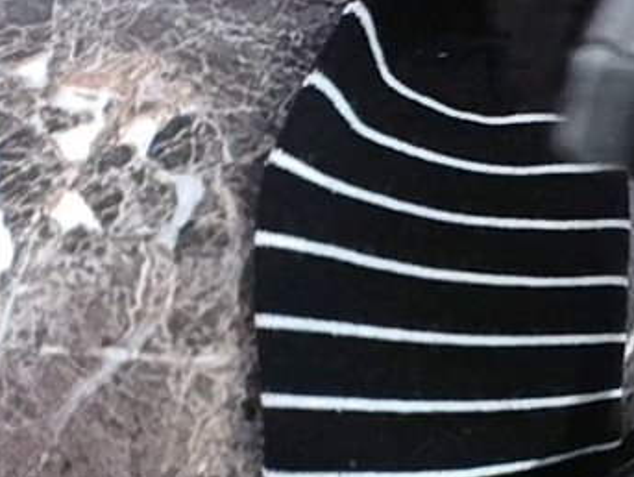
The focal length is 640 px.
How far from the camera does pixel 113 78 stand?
0.09 m

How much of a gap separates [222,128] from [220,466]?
0.05m

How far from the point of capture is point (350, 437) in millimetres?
96

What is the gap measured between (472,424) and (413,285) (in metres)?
0.03

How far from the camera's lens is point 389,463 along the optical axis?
0.10 m

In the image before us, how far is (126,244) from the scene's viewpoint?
9.2 cm

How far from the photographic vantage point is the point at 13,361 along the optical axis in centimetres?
8.4

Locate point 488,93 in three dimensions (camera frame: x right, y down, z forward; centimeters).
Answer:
(3.0, -2.6, 10.8)

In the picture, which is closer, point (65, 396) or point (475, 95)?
point (65, 396)

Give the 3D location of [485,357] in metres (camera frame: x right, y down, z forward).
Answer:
(0.029, 0.020, 0.105)

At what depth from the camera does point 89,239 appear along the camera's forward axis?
90 mm

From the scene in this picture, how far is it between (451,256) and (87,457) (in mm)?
67

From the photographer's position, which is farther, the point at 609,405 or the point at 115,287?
the point at 609,405

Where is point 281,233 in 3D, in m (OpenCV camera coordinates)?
(-0.005, -0.001, 0.097)

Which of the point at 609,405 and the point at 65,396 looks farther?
the point at 609,405

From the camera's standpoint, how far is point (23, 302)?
8.6 cm

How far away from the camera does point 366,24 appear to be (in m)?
0.10

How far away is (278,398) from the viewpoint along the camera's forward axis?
0.308 ft
